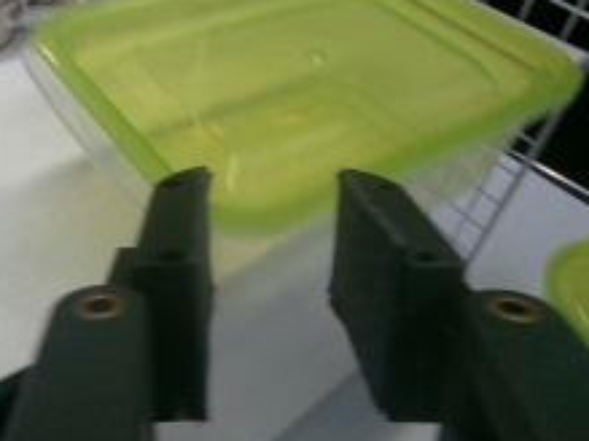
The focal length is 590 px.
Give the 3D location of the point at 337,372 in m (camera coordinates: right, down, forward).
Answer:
(0.027, 0.097, 0.376)

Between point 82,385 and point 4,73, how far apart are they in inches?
8.78

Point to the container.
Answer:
(310, 60)

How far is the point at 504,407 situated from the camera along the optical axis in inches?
2.59

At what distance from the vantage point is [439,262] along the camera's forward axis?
3.32 inches

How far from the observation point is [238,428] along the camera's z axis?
33.6 cm

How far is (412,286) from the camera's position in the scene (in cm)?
8.4

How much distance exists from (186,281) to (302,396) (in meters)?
0.298

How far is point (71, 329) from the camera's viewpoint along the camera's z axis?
0.218 ft

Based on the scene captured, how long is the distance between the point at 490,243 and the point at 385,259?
44.4 centimetres

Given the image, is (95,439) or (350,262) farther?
(350,262)

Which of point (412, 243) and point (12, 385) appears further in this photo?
point (412, 243)

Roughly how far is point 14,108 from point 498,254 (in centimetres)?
39.9

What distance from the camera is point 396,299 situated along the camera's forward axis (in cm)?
8.6

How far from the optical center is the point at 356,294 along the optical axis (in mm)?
102

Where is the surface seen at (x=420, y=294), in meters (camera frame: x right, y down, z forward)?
(0.018, 0.011, 0.085)

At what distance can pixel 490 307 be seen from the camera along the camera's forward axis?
79mm

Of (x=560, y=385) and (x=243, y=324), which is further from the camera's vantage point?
(x=243, y=324)
